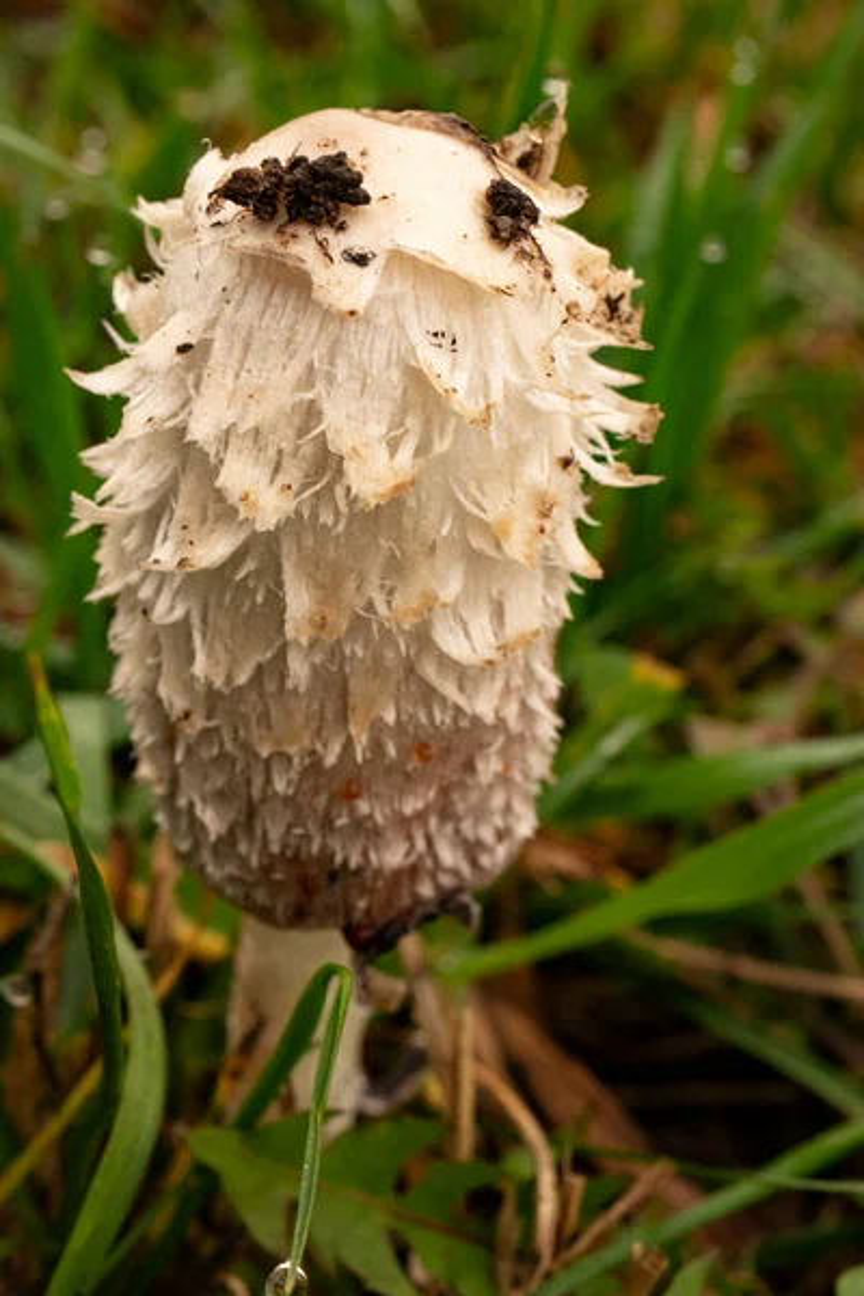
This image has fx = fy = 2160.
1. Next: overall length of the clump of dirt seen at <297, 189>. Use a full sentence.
Measured along its longest side, the clump of dirt seen at <297, 189> is about 14 mm.
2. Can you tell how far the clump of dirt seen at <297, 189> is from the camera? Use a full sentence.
The clump of dirt seen at <297, 189> is at a depth of 190 mm.
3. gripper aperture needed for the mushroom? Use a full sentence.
Measured across, the mushroom comes to 45 mm.
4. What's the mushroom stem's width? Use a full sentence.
The breadth of the mushroom stem is about 15 mm.
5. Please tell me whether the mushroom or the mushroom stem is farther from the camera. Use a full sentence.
In this photo, of the mushroom and the mushroom stem, the more distant one is the mushroom stem.
